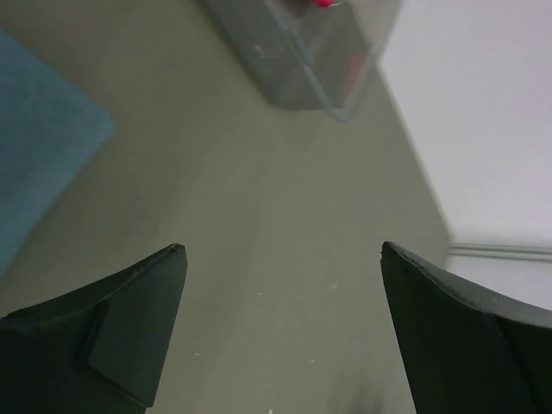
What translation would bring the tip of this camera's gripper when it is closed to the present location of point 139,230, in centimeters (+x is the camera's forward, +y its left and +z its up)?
(12.1, 11.5, 0.0)

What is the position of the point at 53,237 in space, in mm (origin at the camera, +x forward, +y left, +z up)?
(225, 153, -20)

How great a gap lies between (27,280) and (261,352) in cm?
24.4

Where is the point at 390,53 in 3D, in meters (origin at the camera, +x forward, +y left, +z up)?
(0.598, -0.196, 0.275)

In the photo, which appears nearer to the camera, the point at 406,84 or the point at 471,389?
the point at 471,389

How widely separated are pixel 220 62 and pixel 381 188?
0.380 m

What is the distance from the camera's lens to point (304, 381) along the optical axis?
0.433 metres

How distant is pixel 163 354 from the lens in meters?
0.123

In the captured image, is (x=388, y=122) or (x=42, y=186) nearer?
(x=42, y=186)

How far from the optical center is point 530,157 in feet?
2.167

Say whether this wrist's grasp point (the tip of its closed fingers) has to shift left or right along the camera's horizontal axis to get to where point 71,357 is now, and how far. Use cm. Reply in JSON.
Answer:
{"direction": "left", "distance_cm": 4.5}

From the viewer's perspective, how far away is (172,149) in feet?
0.960

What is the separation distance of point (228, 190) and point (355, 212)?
25.9cm

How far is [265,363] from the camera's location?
1.243 ft

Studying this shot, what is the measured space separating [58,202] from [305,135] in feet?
0.960

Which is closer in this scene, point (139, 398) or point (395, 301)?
point (139, 398)

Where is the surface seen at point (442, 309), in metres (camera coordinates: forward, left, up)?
(0.092, -0.045, -0.028)

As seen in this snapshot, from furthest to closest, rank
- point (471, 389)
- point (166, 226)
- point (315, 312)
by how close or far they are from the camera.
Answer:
point (315, 312), point (166, 226), point (471, 389)

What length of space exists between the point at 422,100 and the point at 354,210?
0.290 metres

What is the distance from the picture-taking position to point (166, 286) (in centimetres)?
12.4

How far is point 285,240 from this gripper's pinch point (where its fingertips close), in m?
0.257

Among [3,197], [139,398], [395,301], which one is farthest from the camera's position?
[3,197]

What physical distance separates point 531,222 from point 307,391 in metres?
0.717

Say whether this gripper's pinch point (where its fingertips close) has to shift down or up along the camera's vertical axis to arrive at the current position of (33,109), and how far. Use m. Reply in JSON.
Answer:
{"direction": "up", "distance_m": 0.075}

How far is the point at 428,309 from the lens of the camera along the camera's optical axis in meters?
0.101

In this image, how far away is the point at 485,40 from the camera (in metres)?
0.521

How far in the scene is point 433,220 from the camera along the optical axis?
2.687 ft
